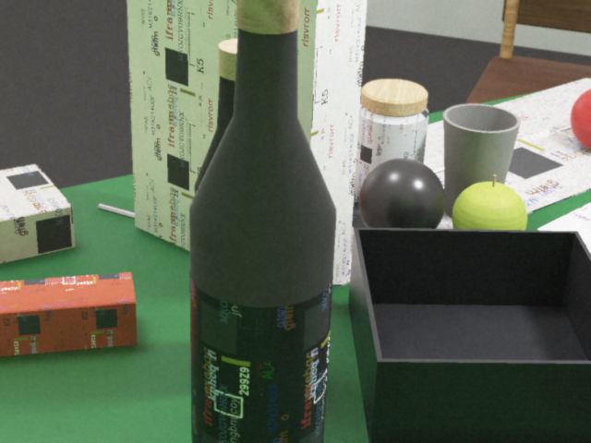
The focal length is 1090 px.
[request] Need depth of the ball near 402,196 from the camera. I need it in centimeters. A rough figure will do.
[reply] 88 cm
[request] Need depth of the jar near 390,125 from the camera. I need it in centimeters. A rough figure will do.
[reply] 93 cm
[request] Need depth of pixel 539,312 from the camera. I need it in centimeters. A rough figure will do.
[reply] 83 cm
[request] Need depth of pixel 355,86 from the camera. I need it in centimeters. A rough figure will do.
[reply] 79 cm
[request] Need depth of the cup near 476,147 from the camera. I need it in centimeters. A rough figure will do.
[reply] 92 cm
